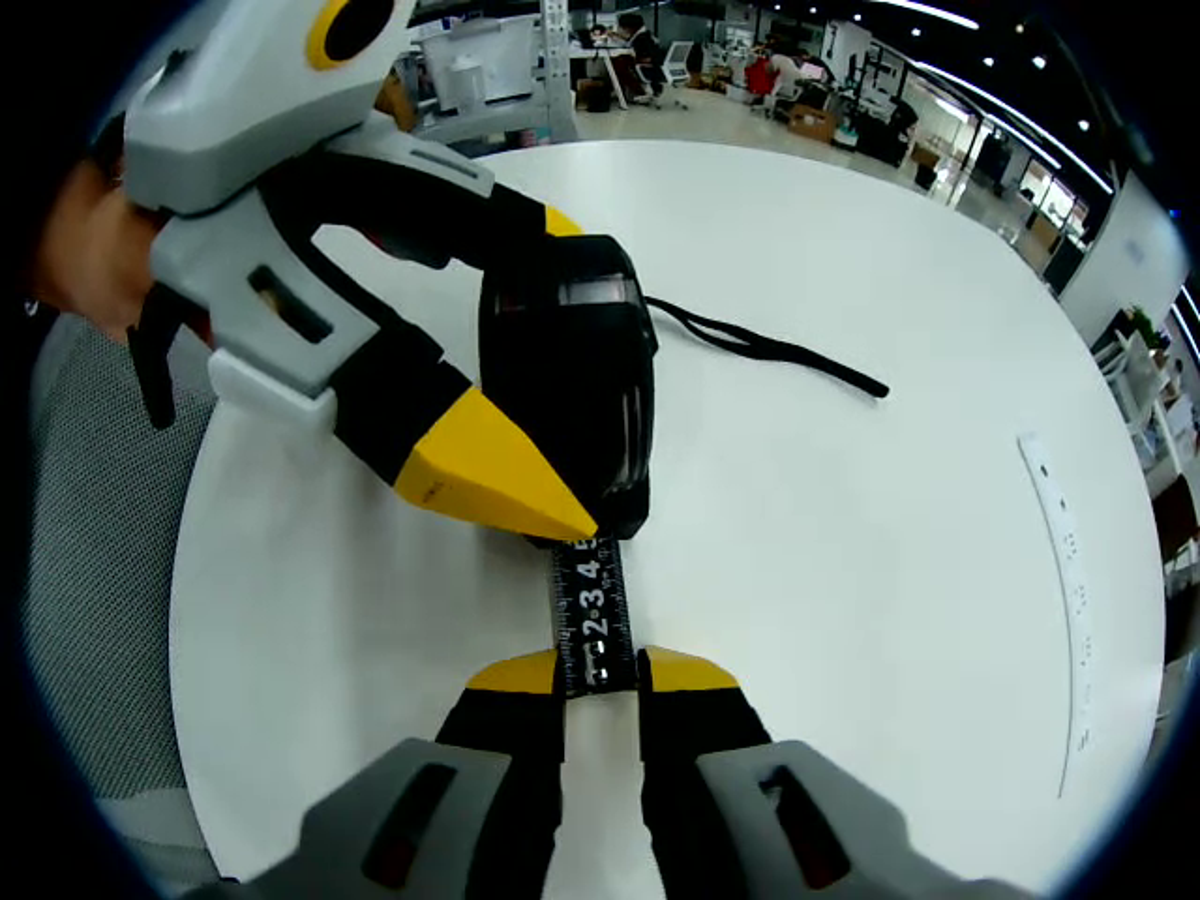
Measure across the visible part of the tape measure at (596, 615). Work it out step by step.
Real size ≈ 2.2 cm
Edge pixels: (556, 622), (627, 611)
Apparent size = √((627 - 556)² + (622 - 611)²) = 72 px
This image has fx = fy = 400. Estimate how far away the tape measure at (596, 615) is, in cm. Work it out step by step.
Depth = focal length · real size / apparent size = 400 · 2.2 / 72 = 12.2 cm
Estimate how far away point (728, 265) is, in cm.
22.3
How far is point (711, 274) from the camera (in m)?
0.217
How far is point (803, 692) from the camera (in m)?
0.114
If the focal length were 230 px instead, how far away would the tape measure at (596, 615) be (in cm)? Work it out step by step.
Depth = focal length · real size / apparent size = 230 · 2.2 / 72 = 7.0 cm
